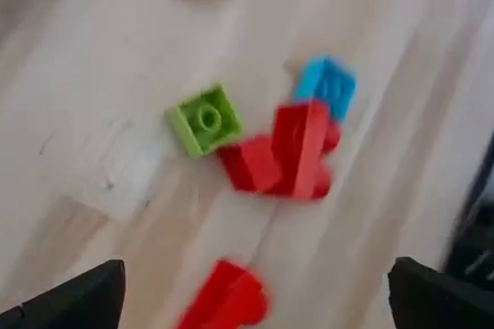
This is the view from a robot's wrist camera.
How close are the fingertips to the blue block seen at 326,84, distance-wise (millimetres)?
177 millimetres.

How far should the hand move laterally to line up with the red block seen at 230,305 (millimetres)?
It comes to 5 millimetres left.

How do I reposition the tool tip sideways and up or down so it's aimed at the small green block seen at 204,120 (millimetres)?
Shift 21 millimetres left and 30 millimetres up.

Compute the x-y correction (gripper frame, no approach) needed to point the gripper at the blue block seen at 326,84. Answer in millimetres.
It's 58 millimetres right and 49 millimetres up.

